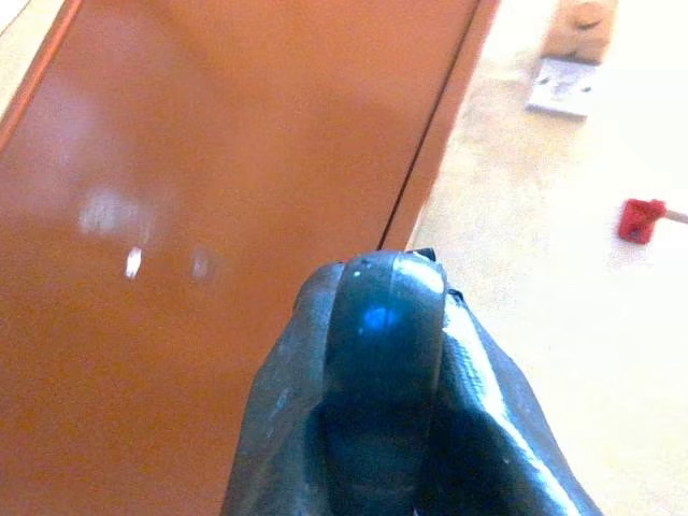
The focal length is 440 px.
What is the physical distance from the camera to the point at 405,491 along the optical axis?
0.061m

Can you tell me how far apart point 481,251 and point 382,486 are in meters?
0.527

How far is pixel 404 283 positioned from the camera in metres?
0.061

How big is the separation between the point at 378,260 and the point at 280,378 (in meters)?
0.023

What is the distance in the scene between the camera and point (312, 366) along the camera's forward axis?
6.4cm

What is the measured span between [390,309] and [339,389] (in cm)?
1.3

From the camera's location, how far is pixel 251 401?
0.068 meters

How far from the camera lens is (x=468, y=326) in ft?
0.230

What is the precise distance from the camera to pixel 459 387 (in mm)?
61

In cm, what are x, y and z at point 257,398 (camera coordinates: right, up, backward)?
(-1.3, -2.2, -6.7)

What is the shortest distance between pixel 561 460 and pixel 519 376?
0.014 metres

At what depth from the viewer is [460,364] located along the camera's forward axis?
6.3 cm

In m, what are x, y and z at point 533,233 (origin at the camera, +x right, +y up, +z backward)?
(0.239, 0.023, -0.554)

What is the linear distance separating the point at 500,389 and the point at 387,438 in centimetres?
1.8

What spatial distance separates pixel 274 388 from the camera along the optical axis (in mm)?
65

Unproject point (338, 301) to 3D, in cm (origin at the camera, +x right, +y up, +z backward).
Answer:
(-0.1, -0.7, -6.4)

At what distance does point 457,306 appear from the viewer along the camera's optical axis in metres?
0.073
